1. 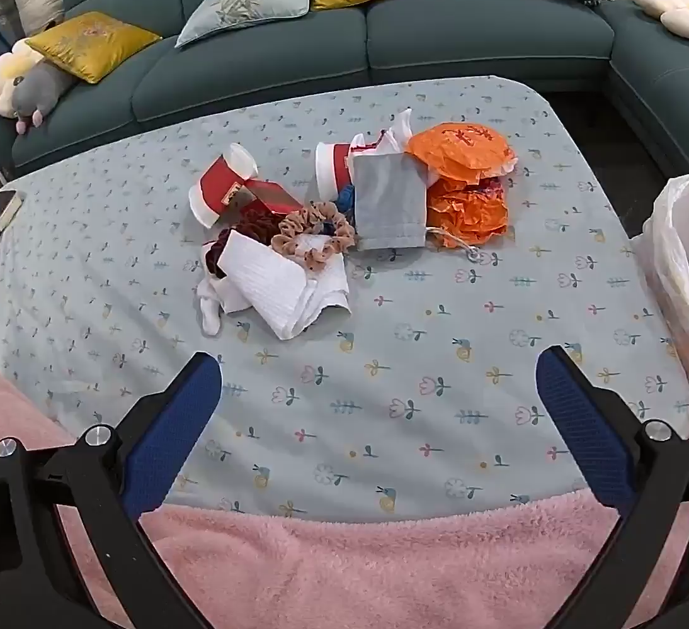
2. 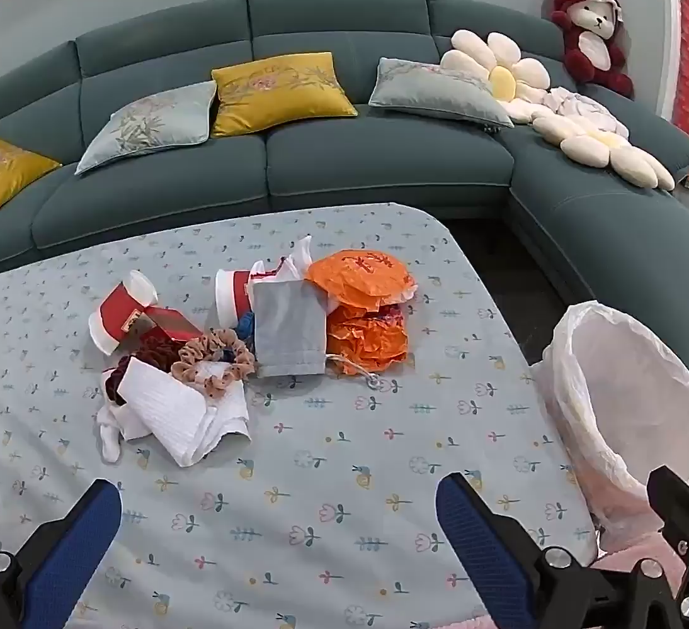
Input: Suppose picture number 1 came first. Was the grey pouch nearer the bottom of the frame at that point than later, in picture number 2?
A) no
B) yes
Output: A
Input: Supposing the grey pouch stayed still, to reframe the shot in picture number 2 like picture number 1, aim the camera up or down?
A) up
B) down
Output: B
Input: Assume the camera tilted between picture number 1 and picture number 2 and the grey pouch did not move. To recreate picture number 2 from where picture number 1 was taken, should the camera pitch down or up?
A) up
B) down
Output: A
